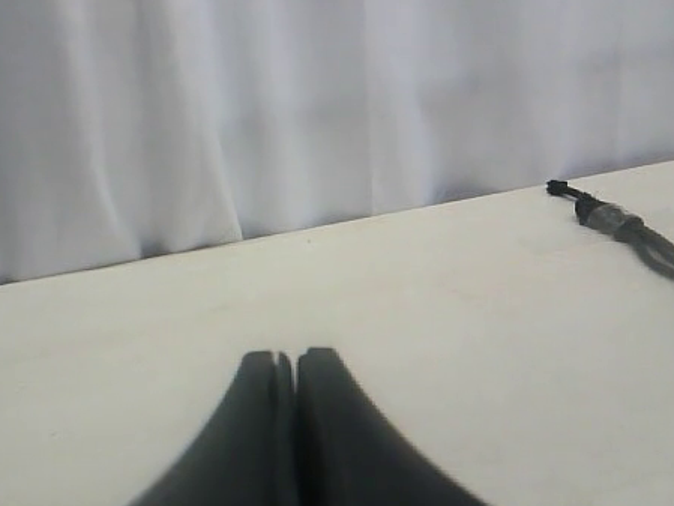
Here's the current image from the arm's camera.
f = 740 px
(1) The spot at pixel column 212, row 362 closer than 330 millimeters to the lens?
Solution: No.
(2) Camera distance of the spot at pixel column 150, row 326? I need it in millimeters.
Solution: 572
(3) Guess how far the spot at pixel column 449, row 156 is from the lens. I need it in millimeters.
Solution: 730
(4) How far is the spot at pixel column 176, row 248 from me, looking through this camera? I need it in millimeters.
Solution: 687
(5) distance from camera to the spot at pixel column 66, row 410? I need it in millimeters.
Solution: 483
